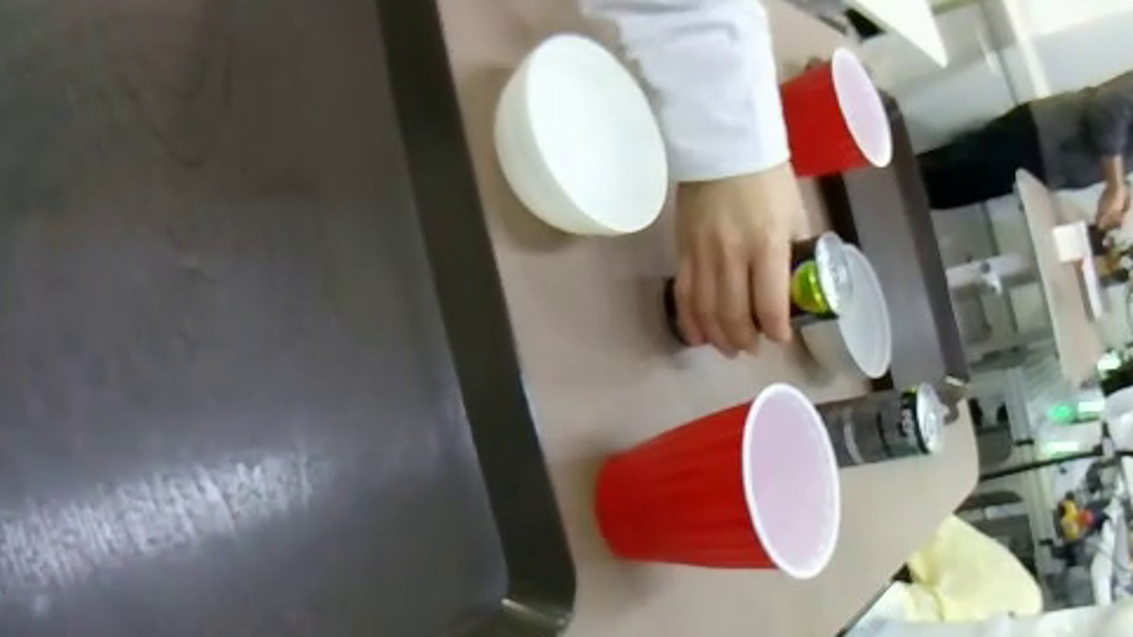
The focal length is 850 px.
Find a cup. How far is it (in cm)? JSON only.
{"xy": [732, 490], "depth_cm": 39.0}
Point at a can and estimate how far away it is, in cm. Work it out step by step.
Position in the image: (889, 424)
Opposite edges: (878, 394), (889, 458)
Size in the image = √((889 − 878)² + (458 − 394)²) = 65 px
Real size ≈ 4.7 cm
Distance from the camera = focal length × real size / size in the image = 850 × 4.7 / 65 = 61.5 cm
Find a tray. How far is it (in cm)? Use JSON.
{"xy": [247, 494], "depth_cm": 28.5}
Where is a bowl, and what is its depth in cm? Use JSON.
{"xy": [581, 149], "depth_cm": 41.6}
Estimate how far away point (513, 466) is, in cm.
38.5
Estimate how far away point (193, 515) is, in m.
0.265
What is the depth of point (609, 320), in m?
0.491
